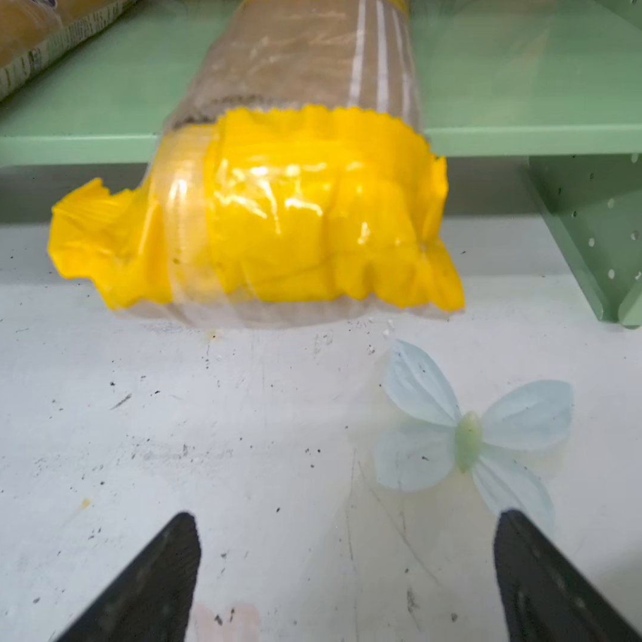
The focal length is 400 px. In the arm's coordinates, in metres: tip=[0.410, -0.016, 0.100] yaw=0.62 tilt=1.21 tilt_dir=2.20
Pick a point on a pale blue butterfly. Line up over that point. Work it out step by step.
Pale blue butterfly: at (444, 441)
Where the gripper would land: (348, 604)
Gap right in the picture ≈ 0.050 m
Gap up in the picture ≈ 0.064 m
Picture right, in the arm's axes = (cos(yaw), sin(yaw)) = (cos(0.62), sin(0.62)) = (0.814, 0.581)
Picture up, in the arm's axes = (-sin(yaw), cos(yaw)) = (-0.581, 0.814)
Move = gap right × picture right + gap up × picture up = 0.050 × (0.814, 0.581) + 0.064 × (-0.581, 0.814) = (0.004, 0.081) m
New position = tip + move = (0.410, -0.016) + (0.004, 0.081) = (0.414, 0.065) m
Distance to move = √(0.004² + 0.081²) = 0.081 m
Already lined up (within 0.02 m)? 0.081 ≥ 0.02, so no
